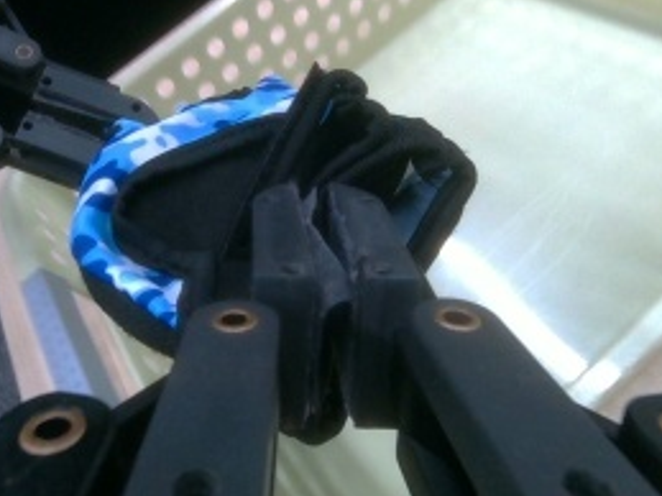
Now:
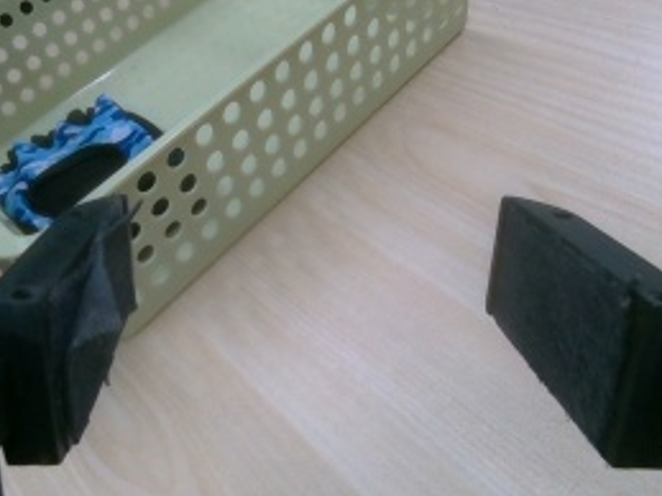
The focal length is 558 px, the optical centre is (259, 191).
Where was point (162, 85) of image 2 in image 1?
hidden
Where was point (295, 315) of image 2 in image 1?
out of view
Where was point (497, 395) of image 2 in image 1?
out of view
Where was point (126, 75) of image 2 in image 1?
hidden
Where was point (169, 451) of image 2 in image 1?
out of view
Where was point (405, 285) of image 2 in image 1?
out of view
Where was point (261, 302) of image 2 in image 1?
out of view
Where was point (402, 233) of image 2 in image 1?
out of view
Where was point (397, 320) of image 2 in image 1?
out of view
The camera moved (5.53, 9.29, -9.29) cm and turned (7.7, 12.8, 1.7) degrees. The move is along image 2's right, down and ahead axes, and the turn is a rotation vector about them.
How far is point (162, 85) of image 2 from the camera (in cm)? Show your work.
Match in image 1: hidden, so can't triangulate
Depth ~ 37.5 cm
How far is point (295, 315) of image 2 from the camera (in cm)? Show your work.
Match in image 1: out of view, so can't triangulate
Depth ~ 23.6 cm
